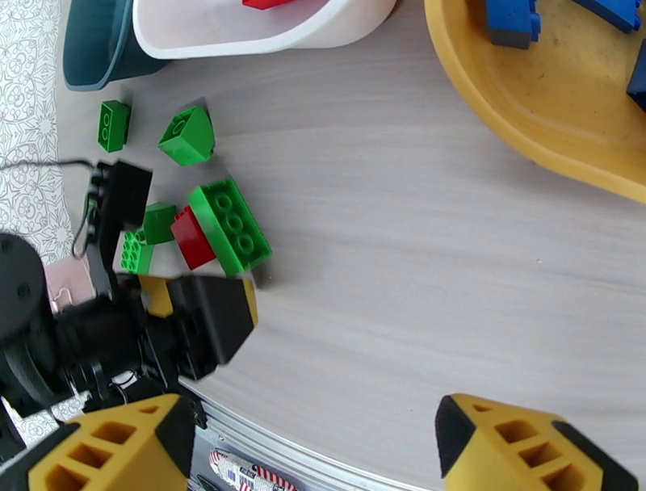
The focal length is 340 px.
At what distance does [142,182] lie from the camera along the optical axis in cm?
20.6

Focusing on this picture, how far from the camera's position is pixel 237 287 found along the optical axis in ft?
0.703

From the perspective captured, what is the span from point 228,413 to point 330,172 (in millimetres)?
325

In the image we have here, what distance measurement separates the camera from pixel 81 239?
0.479 meters

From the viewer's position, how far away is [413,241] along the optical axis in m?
0.182

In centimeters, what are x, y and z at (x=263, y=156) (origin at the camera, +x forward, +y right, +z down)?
(21.5, -3.7, -6.0)

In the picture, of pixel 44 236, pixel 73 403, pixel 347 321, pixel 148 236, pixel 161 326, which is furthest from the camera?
pixel 73 403

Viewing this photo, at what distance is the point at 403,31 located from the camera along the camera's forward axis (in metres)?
0.143

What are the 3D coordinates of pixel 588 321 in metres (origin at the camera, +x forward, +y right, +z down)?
(0.138, 0.149, 0.040)

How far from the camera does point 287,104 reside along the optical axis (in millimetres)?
192

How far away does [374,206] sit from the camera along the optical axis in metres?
0.187

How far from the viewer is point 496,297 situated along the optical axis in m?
0.166

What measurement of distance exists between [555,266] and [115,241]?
0.262m

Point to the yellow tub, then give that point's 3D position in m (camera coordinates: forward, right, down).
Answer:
(516, 113), at (0.125, 0.089, -0.061)

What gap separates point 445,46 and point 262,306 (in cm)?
22.6

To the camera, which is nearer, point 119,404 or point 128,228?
point 128,228

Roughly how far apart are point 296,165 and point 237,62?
0.284ft

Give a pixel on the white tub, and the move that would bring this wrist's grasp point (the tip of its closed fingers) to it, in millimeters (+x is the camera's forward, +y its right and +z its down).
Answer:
(242, 35), offset (94, -53, -187)

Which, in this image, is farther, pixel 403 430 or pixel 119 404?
pixel 119 404
